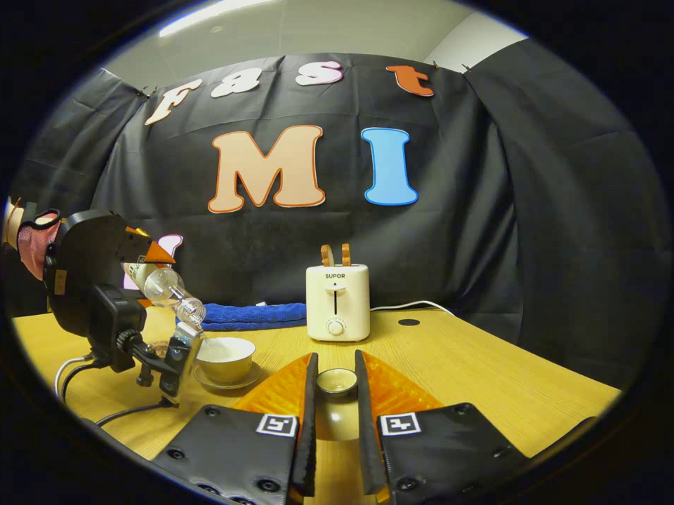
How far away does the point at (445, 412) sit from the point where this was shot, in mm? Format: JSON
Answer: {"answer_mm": 59}
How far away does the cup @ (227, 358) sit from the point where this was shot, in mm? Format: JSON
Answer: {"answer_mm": 224}
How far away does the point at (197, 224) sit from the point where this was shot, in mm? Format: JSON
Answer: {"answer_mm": 688}
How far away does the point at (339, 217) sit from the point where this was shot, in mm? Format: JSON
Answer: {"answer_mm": 685}
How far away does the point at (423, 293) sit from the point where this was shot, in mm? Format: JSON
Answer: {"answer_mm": 646}
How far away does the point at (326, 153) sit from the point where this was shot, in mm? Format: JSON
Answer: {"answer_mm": 680}
